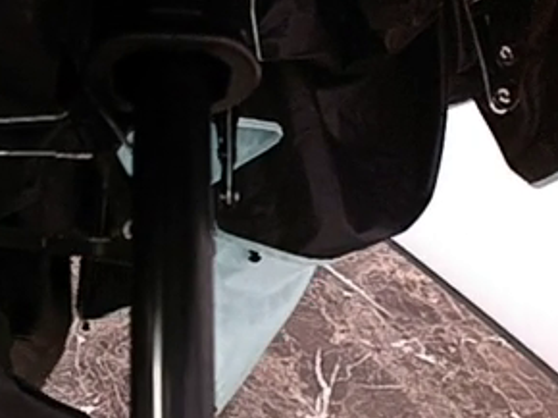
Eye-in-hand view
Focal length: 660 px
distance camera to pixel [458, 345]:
0.591 m
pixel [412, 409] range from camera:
0.519 m
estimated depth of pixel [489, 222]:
0.635 m
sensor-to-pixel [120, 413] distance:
0.476 m
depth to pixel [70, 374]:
0.501 m
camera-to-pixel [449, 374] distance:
0.558 m
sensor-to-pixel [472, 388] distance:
0.547 m
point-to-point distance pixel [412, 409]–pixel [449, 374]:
0.059 m
